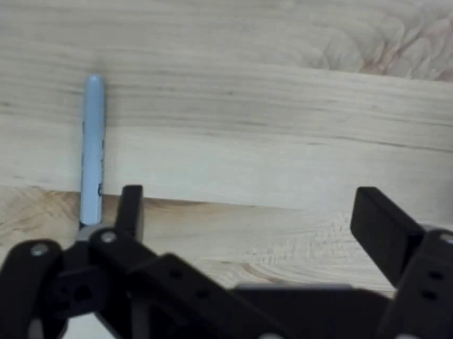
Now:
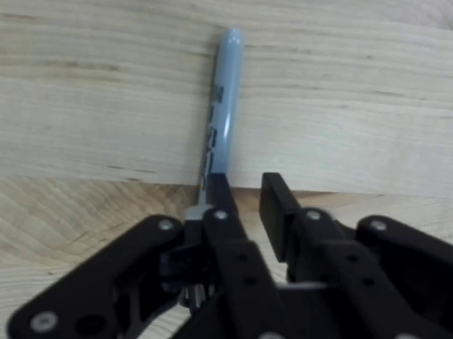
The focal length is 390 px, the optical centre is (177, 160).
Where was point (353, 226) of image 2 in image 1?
[228, 230]
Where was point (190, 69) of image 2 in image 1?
[68, 104]
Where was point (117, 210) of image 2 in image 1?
[23, 208]
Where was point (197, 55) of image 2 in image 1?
[72, 93]
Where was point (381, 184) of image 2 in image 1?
[251, 198]
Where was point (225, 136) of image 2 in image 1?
[93, 159]
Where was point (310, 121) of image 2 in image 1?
[180, 145]
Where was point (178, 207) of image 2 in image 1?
[73, 208]
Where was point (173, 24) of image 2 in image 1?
[50, 69]
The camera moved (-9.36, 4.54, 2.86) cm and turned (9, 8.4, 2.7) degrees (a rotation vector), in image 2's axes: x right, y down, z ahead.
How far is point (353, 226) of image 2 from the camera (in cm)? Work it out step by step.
Match in image 1: (228, 230)
Lens distortion: small
With the camera's turn undone = (228, 230) rotated by (-9, -8.4, -2.7) degrees = (176, 293)
Disparity in x = 176 - 353 = -177 px
Pixels from centre = 176 - 177 = -1 px
Depth = (focal length × move right - pixels from centre × move ahead) / disparity = (390 × (-9.36) - (-1) × 2.86) / (-177) = (-3650.4 - (-2.86)) / (-177) = -3647.54 / (-177) = 20.6 cm
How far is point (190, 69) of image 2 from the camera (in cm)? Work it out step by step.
Match in image 1: (68, 104)
Lens distortion: small
With the camera's turn undone = (68, 104) rotated by (-9, -8.4, -2.7) degrees = (3, 171)
Disparity in x = 3 - 190 = -187 px
Pixels from centre = 3 - 177 = -174 px
Depth = (focal length × move right - pixels from centre × move ahead) / disparity = (390 × (-9.36) - (-174) × 2.86) / (-187) = (-3650.4 - (-497.64)) / (-187) = -3152.76 / (-187) = 16.9 cm
